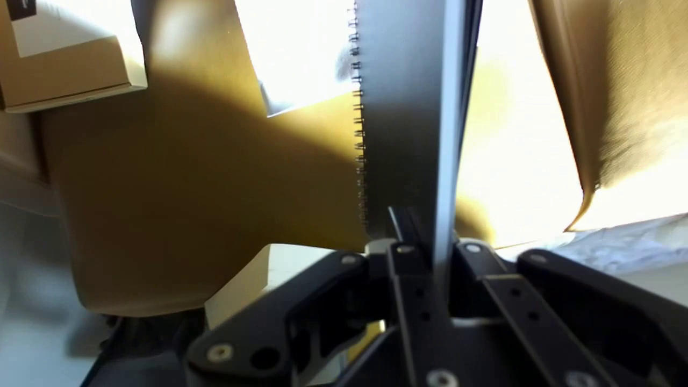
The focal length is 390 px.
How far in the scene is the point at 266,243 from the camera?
0.430 metres

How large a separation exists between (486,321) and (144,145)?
44.5 centimetres

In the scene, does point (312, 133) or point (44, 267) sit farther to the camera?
point (44, 267)

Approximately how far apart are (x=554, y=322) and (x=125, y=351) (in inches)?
59.94

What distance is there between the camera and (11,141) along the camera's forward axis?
45.2 cm

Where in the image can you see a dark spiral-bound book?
(401, 107)

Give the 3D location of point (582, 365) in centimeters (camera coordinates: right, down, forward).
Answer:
(4.3, 3.1, 7.2)

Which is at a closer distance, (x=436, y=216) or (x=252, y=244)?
(x=436, y=216)

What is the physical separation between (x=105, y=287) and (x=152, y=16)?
1.068 ft

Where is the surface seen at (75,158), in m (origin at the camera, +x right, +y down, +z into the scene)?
(-0.323, -0.043, 0.471)

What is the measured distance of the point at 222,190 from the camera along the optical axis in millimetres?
432

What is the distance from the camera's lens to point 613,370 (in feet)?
0.264

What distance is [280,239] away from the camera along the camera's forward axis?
0.426 m

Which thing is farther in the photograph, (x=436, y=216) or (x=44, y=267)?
(x=44, y=267)

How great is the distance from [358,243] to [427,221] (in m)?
0.281

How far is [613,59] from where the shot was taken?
1.172ft

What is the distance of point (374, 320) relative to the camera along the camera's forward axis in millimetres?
127

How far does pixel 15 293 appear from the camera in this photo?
1.668 metres
